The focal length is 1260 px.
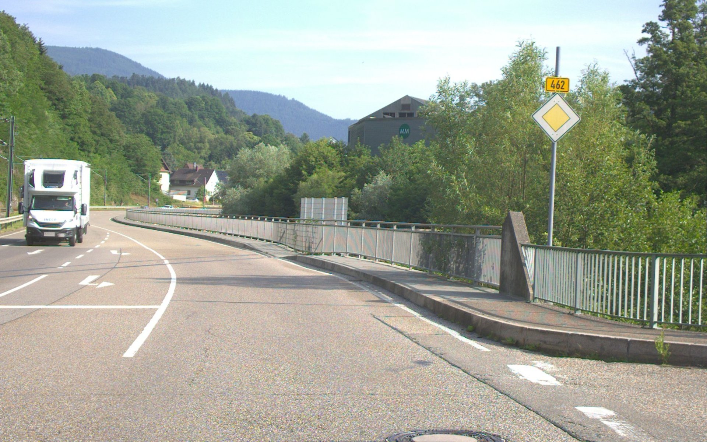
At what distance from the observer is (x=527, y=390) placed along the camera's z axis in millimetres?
11387

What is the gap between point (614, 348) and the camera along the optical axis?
13707 mm

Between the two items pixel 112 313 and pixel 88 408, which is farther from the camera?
pixel 112 313

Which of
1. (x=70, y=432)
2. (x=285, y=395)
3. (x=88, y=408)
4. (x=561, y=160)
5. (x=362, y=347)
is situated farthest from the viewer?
(x=561, y=160)

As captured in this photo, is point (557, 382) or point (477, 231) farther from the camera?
point (477, 231)

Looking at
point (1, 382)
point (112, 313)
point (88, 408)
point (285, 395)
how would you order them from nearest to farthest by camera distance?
point (88, 408) < point (285, 395) < point (1, 382) < point (112, 313)

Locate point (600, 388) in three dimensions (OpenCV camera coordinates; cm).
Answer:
(228, 157, 1158)

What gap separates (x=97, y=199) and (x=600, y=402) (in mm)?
46889

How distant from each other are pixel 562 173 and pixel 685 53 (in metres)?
58.4

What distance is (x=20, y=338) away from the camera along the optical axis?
52.3ft

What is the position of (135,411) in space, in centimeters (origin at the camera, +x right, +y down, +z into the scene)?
(-171, 154, 1003)

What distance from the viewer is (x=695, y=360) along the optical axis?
12.9m

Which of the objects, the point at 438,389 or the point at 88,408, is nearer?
the point at 88,408

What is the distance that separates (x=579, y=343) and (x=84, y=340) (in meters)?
6.12

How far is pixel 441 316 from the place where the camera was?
2003 centimetres

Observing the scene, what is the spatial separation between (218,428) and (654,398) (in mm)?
4064

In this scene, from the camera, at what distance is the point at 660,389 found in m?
11.7

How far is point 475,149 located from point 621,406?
1789 centimetres

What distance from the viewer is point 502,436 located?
9.04 m

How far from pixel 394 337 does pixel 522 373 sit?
3.93 m

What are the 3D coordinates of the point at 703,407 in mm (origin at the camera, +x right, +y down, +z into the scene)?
(2928, 1574, 10491)

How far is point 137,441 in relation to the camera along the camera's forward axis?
8.62 metres

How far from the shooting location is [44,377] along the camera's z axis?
12.2 metres
